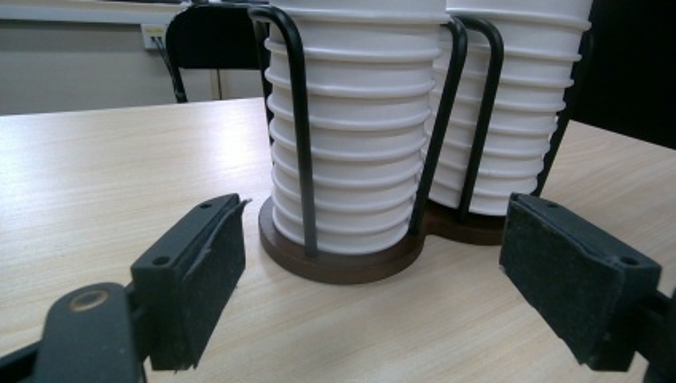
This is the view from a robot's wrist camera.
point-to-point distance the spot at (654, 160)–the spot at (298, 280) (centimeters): 41.8
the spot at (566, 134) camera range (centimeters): 43.4
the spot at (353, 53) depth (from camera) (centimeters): 13.9
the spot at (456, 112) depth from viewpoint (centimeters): 20.6
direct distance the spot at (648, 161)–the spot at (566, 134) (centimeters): 8.9
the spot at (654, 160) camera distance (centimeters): 37.4
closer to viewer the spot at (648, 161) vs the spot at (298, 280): spot at (298, 280)
